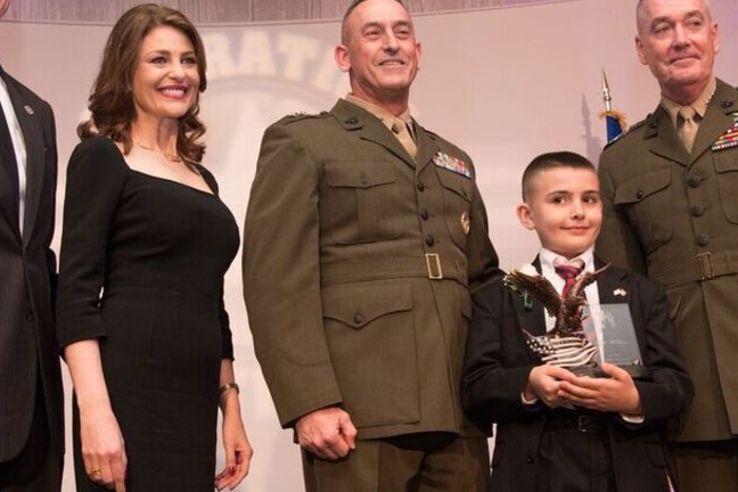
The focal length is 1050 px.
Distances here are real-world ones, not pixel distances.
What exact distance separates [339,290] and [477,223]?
45 centimetres

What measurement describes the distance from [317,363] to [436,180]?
21.2 inches

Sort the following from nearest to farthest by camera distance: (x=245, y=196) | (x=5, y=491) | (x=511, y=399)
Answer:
1. (x=5, y=491)
2. (x=511, y=399)
3. (x=245, y=196)

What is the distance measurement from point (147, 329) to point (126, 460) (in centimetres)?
23

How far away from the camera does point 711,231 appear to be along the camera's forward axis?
2.40 meters

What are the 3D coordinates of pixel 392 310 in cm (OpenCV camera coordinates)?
(5, 14, 224)

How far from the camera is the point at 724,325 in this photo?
2335 mm

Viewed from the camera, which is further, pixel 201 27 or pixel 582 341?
pixel 201 27

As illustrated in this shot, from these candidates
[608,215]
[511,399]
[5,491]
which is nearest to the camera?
[5,491]

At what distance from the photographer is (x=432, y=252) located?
2335 mm

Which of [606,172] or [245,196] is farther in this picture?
[245,196]

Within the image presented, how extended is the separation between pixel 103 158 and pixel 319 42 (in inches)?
122

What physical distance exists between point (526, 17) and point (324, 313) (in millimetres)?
3192

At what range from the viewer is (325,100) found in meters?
4.89

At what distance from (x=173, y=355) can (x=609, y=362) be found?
86cm

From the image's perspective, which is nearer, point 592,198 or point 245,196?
point 592,198

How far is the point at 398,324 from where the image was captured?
2244 millimetres

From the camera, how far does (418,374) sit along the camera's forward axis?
221 centimetres

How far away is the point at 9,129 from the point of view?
1.92 m

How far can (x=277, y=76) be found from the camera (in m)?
4.86

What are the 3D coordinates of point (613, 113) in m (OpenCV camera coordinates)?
(1.10, -0.60, 4.80)

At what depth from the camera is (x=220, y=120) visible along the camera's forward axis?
15.8 ft

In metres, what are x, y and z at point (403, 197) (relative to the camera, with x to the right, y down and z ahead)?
(0.08, -0.11, 2.35)
